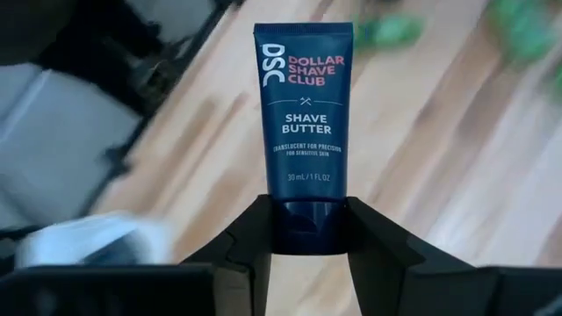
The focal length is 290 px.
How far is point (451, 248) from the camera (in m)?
0.32
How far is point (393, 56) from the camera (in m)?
0.37
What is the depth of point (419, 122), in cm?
35.0
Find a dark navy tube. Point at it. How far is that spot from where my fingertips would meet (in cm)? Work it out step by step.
Where the fingertips would meet: at (308, 208), depth ≈ 10.9 cm
Dark navy tube: at (303, 49), depth ≈ 9.6 cm
Forward = object depth - fingertip depth = 9.6 - 10.9 = -1.3 cm
Right of the fingertips ≈ -0.3 cm
Down from the fingertips ≈ -5.6 cm
Total distance = √(forward² + right² + down²) = √((-1.3)² + (-0.3)² + (-5.6)²) = 5.8 cm
